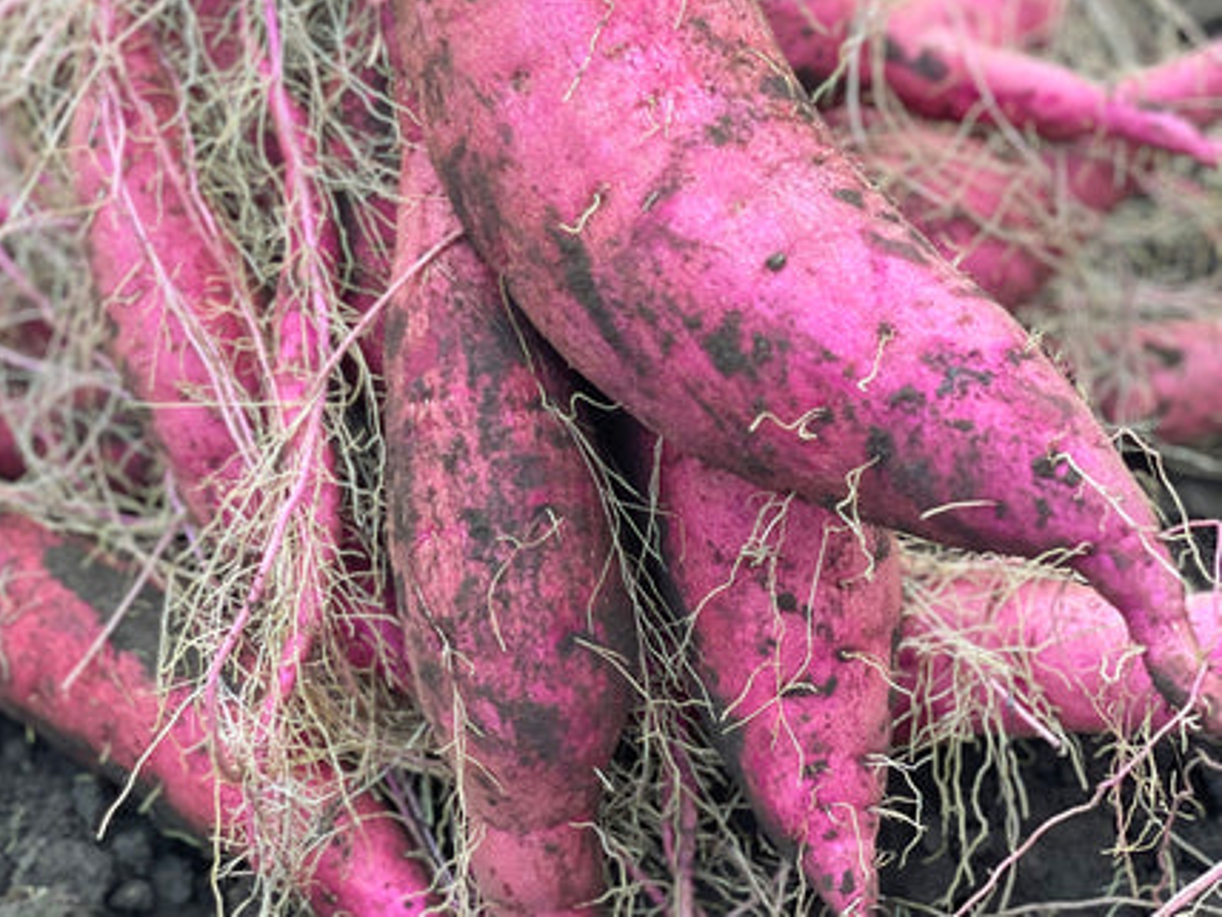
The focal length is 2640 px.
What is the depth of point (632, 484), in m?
0.61
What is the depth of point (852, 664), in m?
0.59
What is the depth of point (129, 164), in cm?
66.1
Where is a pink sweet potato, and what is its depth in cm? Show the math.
Location: (501, 572)
Edge pixels: (421, 149), (558, 909)
Apparent span = √((558 - 421)² + (909 - 149)²) = 772 px
Physical span ≈ 17.0 cm
Depth = focal length · physical span / apparent span = 2640 · 17.0 / 772 = 58.1 cm
